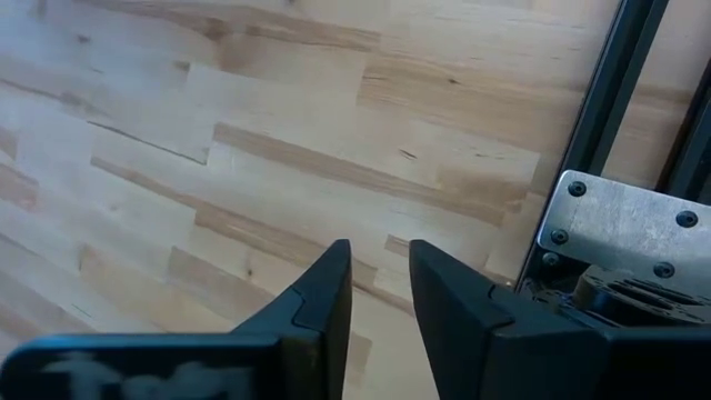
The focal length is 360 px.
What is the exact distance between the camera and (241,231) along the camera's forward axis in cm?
33.0

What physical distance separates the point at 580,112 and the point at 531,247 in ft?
0.30

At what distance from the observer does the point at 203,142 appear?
0.34m

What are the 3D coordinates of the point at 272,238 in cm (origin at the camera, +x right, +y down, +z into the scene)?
(-7.2, 3.5, 31.9)

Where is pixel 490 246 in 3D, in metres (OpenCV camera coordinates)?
(0.097, 0.033, 0.257)

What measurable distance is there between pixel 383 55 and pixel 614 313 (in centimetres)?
22.9

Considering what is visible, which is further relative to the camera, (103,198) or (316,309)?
(103,198)

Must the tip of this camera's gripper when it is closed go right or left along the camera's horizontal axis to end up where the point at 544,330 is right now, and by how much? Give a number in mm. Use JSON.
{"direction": "right", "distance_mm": 20}

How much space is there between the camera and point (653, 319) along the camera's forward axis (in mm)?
104

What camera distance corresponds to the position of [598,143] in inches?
8.43

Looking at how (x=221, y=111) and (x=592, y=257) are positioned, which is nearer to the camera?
(x=592, y=257)

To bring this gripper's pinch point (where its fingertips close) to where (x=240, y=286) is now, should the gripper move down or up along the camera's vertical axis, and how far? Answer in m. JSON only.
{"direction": "down", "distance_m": 0.062}

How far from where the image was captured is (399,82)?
0.27 metres

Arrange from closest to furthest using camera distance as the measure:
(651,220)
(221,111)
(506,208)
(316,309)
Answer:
(316,309)
(651,220)
(506,208)
(221,111)

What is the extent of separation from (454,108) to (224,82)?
206 mm

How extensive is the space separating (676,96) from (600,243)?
0.10m

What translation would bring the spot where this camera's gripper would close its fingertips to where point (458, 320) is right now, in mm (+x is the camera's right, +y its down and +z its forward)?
(11, 6, -36)

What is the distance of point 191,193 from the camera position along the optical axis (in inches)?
13.69

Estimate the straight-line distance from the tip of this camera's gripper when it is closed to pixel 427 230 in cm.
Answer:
16.9

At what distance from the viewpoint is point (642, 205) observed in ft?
0.66

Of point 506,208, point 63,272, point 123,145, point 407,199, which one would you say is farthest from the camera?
point 63,272

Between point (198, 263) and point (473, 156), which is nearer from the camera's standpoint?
point (473, 156)

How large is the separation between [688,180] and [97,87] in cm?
51.2

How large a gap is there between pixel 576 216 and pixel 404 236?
4.51 inches

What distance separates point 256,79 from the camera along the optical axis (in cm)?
31.6

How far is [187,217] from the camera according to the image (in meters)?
0.35

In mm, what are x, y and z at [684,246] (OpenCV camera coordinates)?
(180, 26, 195)
